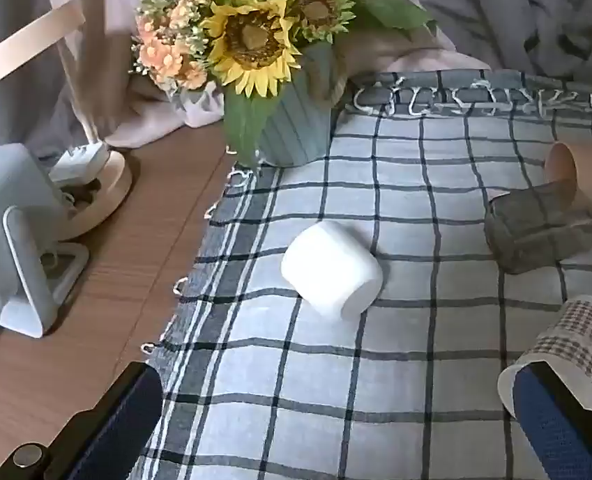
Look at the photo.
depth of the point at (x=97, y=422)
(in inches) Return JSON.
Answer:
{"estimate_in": 3.1}
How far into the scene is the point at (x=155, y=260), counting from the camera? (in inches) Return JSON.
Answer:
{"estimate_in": 19.0}
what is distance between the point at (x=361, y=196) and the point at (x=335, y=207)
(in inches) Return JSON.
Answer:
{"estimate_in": 1.2}
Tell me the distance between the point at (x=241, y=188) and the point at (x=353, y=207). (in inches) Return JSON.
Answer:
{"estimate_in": 6.0}
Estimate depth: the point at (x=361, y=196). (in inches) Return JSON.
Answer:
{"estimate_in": 18.5}
